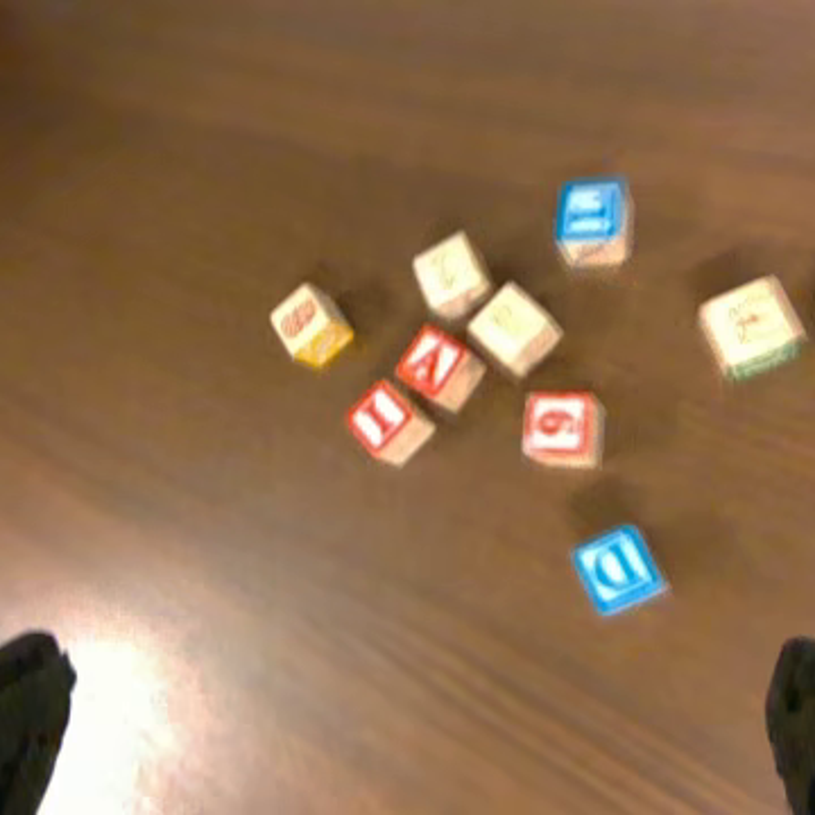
Input: As the image shows it, is the cube at [750, 320] left or right of the blue-printed block at [625, 580]?
Output: Right
Input: On the screen, which way vertically is the cube at [750, 320] from the blue-printed block at [625, 580]? Up or down?
Output: Up
